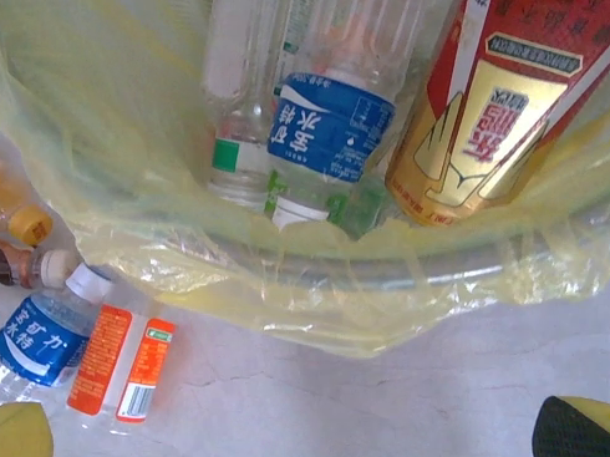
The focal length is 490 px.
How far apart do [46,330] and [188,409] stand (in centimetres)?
12.5

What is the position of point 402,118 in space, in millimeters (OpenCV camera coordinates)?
(54, -60, 273)

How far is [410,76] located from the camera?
0.266 m

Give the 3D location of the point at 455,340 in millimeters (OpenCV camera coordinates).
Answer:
(117, 88, 386)

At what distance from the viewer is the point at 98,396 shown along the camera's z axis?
331 mm

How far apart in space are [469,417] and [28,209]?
38.5 cm

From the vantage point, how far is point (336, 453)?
37.3 centimetres

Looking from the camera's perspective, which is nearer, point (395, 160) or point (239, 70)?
point (395, 160)

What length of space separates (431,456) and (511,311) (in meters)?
0.127

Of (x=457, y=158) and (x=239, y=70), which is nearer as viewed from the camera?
(x=457, y=158)

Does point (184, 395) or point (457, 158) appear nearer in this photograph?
point (457, 158)

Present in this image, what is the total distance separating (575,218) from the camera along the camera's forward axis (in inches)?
4.85

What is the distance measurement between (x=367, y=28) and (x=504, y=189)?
0.349ft

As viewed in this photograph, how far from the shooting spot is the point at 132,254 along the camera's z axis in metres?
0.136

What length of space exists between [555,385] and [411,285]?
317mm

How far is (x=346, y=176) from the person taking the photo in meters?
0.264

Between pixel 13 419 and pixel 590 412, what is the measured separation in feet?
0.320

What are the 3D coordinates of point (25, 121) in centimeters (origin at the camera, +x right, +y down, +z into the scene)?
(-7.9, -3.0, 13.5)

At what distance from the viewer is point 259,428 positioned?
0.380 meters

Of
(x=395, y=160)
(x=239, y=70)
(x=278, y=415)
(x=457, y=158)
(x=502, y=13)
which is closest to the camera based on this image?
(x=502, y=13)

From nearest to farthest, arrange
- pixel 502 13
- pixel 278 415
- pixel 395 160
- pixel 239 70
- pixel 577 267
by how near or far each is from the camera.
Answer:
pixel 577 267 < pixel 502 13 < pixel 395 160 < pixel 239 70 < pixel 278 415

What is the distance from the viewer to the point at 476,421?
372mm

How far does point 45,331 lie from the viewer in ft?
1.128
